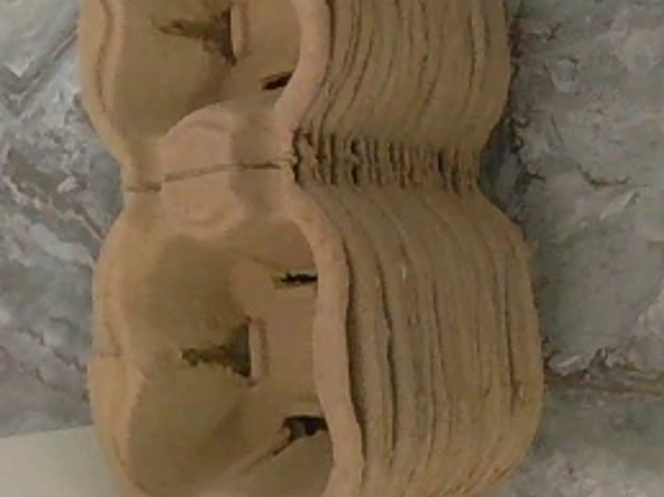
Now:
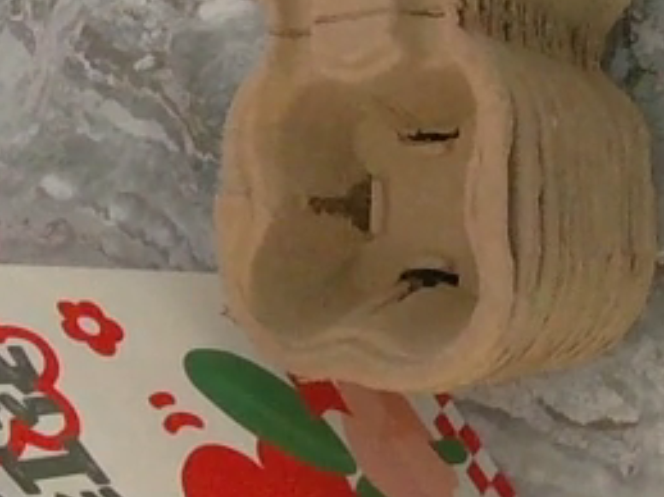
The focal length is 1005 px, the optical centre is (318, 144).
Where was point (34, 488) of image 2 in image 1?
out of view
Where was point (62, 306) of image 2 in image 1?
out of view
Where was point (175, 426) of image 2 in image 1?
out of view
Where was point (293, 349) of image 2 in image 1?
out of view
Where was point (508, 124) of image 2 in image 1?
[344, 284]
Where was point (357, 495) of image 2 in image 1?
out of view
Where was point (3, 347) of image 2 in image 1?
out of view
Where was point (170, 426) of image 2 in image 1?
out of view
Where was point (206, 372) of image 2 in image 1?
out of view
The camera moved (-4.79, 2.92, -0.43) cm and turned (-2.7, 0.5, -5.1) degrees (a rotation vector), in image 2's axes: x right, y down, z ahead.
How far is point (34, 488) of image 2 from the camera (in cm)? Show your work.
In image 1: out of view, so can't triangulate
Depth by eye: about 23.8 cm
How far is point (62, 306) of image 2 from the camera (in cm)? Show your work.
In image 1: out of view, so can't triangulate
Depth by eye: about 29.8 cm
